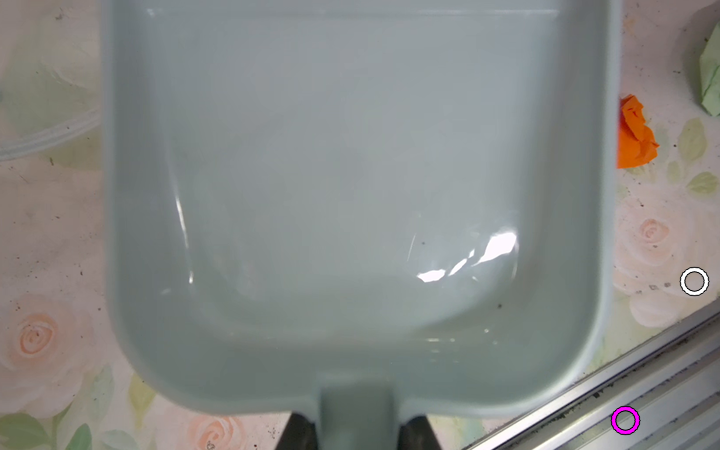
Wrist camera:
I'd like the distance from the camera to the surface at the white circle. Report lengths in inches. 11.9
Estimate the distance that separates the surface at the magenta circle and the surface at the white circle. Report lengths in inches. 5.9
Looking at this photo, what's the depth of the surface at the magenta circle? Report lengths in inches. 11.0
